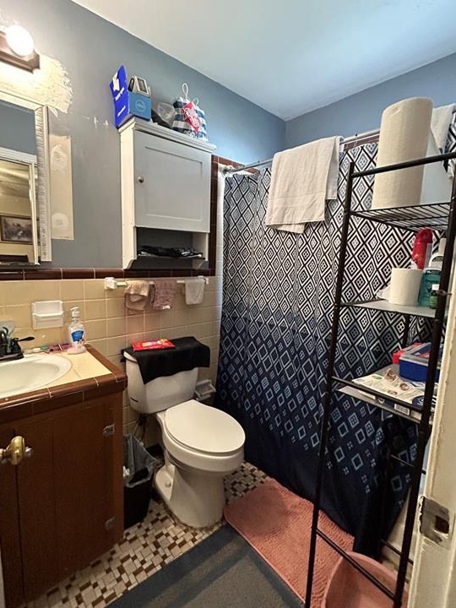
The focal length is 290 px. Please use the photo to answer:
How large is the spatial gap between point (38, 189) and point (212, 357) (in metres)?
1.50

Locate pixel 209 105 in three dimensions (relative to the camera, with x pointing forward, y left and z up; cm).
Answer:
(187, 13, 131)

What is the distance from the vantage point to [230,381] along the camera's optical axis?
211cm

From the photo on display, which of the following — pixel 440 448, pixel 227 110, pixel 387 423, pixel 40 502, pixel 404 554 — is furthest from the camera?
pixel 227 110

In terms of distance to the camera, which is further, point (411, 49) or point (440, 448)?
point (411, 49)

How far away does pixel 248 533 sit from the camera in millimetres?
1473

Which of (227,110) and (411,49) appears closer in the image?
(411,49)

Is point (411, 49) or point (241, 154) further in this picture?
point (241, 154)

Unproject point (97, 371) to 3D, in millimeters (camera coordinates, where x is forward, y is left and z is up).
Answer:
(1208, 544, -276)

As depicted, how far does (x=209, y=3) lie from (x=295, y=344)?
5.69 ft

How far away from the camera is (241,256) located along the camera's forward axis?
1.98 m

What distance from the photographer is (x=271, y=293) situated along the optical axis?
1.80 m

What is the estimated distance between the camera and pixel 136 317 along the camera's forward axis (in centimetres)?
175

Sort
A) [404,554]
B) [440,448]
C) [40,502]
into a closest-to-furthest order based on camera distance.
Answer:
[440,448] → [404,554] → [40,502]

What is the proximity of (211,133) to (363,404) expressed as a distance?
1864 millimetres

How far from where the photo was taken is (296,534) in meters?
1.49

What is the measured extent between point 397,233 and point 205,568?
1.69m

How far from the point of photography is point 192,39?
1534mm

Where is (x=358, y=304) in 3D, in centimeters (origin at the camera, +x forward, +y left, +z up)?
(98, -44, 0)

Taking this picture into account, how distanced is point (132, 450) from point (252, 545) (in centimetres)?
76

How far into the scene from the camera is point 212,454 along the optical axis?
1.35m

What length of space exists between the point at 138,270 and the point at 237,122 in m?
1.29

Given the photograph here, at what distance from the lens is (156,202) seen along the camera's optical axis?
1.60 metres
